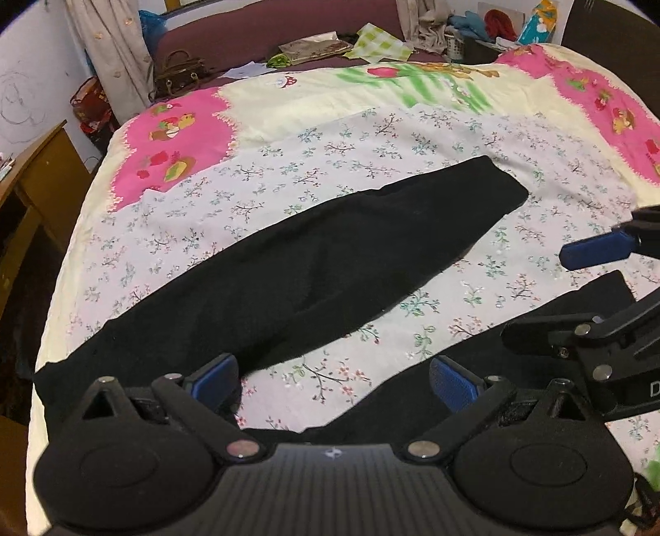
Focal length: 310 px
In three-dimensional space, how far apart are pixel (187, 330) and pixel (417, 510)?
[1] 68.2 centimeters
[2] 34.6 centimeters
Answer:
2
Roughly how far is pixel (225, 76) from pixel (517, 366) in the actual scene?
[1] 317.2 centimeters
[2] 188.3 centimeters
Answer:
2
What is the depth value of pixel (469, 163)?
[1] 48.4 centimeters
[2] 10.6 centimeters
[3] 22.7 centimeters
Answer:
1
